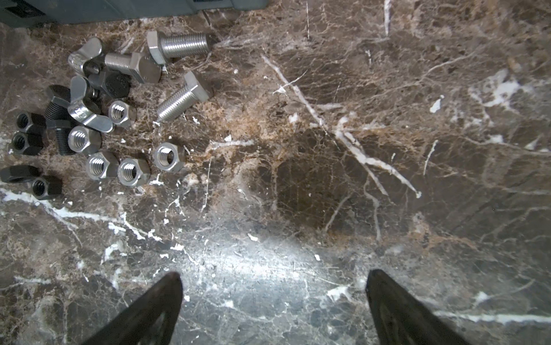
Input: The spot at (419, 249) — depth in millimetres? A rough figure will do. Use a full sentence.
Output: Looking through the camera, the spot at (419, 249) is about 153 millimeters away.
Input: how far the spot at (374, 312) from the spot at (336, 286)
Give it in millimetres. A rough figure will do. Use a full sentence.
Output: The estimated distance from the spot at (336, 286) to the spot at (374, 312) is 76 millimeters.
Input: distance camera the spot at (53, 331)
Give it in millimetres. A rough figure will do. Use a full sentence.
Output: Seen from the camera, the spot at (53, 331) lies at a depth of 200 millimeters.
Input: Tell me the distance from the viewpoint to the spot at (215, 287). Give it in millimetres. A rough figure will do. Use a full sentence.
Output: The camera sees the spot at (215, 287) at a depth of 176 millimeters.
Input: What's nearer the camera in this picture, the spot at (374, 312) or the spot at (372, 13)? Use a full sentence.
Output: Checking the spot at (374, 312) against the spot at (372, 13), the one with less depth is the spot at (374, 312).
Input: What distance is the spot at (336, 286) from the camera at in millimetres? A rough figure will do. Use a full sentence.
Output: Looking through the camera, the spot at (336, 286) is about 162 millimeters away.
